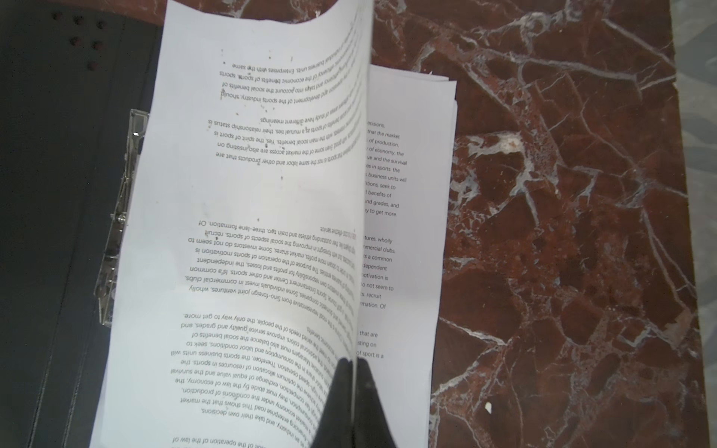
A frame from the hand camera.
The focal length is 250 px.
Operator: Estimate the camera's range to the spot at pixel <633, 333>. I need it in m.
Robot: 0.212 m
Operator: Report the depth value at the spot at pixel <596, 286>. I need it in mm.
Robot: 212 mm
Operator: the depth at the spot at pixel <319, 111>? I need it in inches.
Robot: 7.3 in
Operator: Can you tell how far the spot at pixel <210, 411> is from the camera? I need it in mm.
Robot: 164 mm
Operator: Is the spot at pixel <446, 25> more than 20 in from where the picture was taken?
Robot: No
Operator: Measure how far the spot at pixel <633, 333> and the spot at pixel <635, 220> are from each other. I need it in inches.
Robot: 3.6 in
